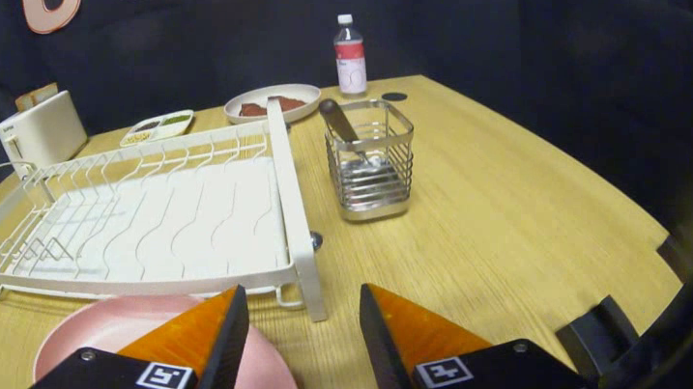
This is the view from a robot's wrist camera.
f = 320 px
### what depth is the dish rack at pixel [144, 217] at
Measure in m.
It's about 0.305 m away.

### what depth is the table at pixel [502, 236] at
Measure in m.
It's about 0.258 m away.

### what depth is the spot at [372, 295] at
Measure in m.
It's about 0.137 m away.

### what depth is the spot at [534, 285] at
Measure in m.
It's about 0.211 m away.

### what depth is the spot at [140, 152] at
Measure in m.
It's about 0.329 m away.

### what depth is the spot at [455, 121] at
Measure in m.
It's about 0.468 m away.

